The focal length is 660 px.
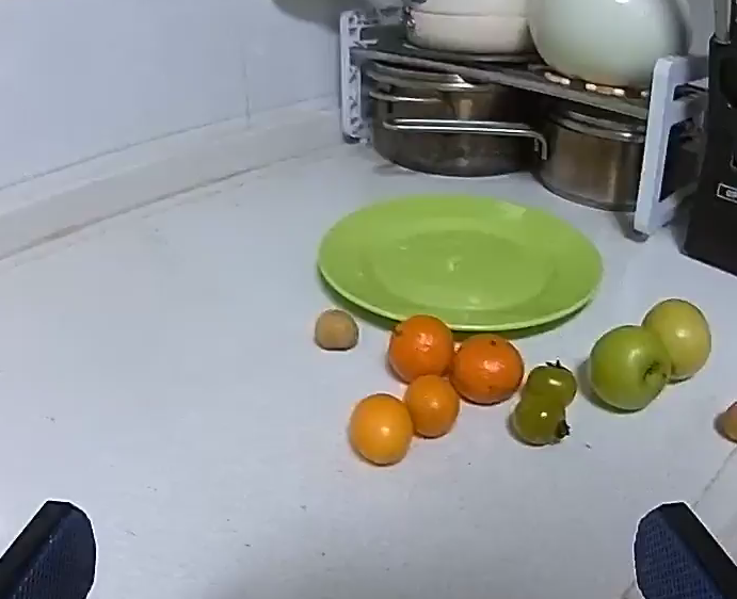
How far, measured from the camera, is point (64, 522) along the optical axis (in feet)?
0.296

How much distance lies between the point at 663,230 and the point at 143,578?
545 millimetres

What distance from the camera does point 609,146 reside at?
0.595 m

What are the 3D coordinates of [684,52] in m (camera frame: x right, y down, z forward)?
(0.285, -0.225, 0.516)

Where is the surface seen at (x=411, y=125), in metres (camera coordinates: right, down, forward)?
(0.043, -0.176, 0.644)

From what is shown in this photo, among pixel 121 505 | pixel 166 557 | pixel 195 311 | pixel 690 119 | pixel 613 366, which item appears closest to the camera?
pixel 166 557

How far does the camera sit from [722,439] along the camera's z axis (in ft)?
1.123

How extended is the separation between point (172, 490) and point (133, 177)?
0.411m

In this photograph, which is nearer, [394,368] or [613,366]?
[613,366]

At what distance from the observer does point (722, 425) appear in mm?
346

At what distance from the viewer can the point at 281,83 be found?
736 mm

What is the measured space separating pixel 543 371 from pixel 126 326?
29.3cm

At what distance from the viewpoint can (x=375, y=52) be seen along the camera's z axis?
0.697 m

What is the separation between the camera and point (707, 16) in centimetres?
60.7

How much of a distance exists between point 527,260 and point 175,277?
28.7 cm

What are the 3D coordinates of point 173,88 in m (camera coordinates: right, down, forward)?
(-0.205, -0.223, 0.645)

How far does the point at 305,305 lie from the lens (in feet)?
1.574

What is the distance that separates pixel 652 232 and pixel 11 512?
0.570m

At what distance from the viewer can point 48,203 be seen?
0.581m

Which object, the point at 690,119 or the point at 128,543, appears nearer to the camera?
the point at 128,543

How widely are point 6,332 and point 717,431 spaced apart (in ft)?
1.652

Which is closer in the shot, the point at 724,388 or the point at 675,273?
the point at 724,388

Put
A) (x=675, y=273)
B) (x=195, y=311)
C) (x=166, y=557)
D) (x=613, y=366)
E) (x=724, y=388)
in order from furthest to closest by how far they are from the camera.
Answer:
1. (x=675, y=273)
2. (x=195, y=311)
3. (x=724, y=388)
4. (x=613, y=366)
5. (x=166, y=557)
